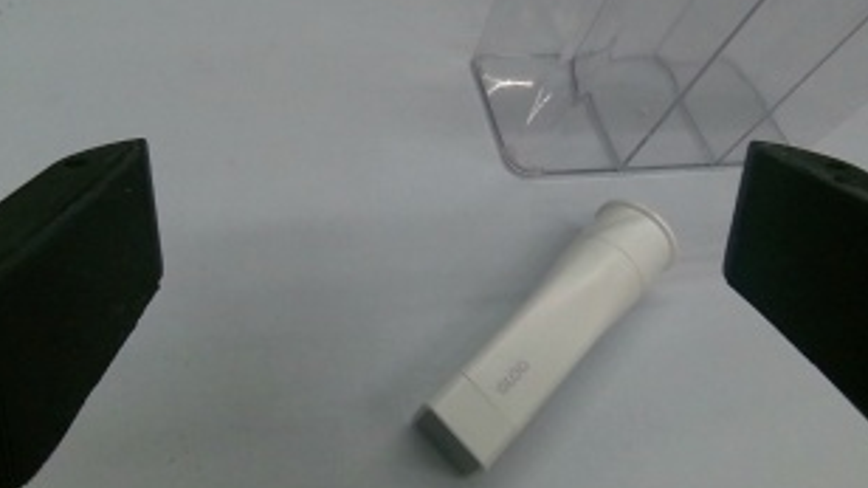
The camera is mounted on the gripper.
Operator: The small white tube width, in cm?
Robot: 2.0 cm, roughly.
